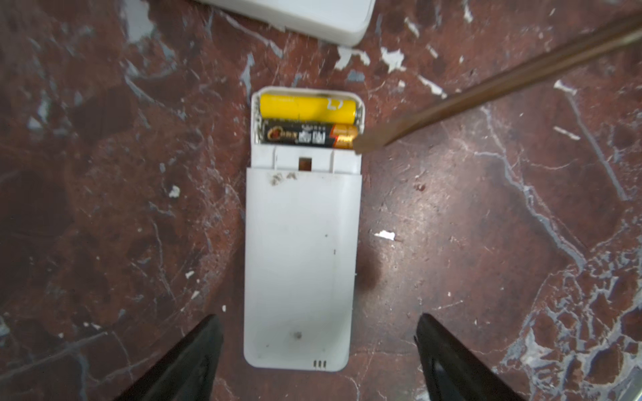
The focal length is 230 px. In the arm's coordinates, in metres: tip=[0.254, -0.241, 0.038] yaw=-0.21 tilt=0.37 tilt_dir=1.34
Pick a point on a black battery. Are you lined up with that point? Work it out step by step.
Black battery: at (282, 131)
Spot straight below the gripper: (317, 310)
Offset right in the image ≈ -0.016 m
Offset up in the image ≈ 0.078 m
Image right, in the arm's axes = (cos(yaw), sin(yaw)) = (cos(-0.21), sin(-0.21)) = (0.978, -0.208)
Image up, in the arm's axes = (-sin(yaw), cos(yaw)) = (0.208, 0.978)
Move = offset right · image right + offset up · image up = -0.016 · (0.978, -0.208) + 0.078 · (0.208, 0.978) = (0.001, 0.080) m
Target = tip + move = (0.254, -0.241) + (0.001, 0.080) = (0.255, -0.161) m
Distance to move = √(0.001² + 0.080²) = 0.080 m
Lined up (within 0.02 m)? 0.080 ≥ 0.02, so no
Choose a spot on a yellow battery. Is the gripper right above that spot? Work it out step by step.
Yellow battery: at (319, 109)
Spot straight below the gripper: (317, 310)
Offset right in the image ≈ 0.002 m
Offset up in the image ≈ 0.088 m
Image right, in the arm's axes = (cos(yaw), sin(yaw)) = (cos(-0.21), sin(-0.21)) = (0.978, -0.208)
Image up, in the arm's axes = (-sin(yaw), cos(yaw)) = (0.208, 0.978)
Move = offset right · image right + offset up · image up = 0.002 · (0.978, -0.208) + 0.088 · (0.208, 0.978) = (0.020, 0.086) m
Target = tip + move = (0.254, -0.241) + (0.020, 0.086) = (0.274, -0.155) m
Distance to move = √(0.020² + 0.086²) = 0.088 m
Lined up (within 0.02 m)? 0.088 ≥ 0.02, so no
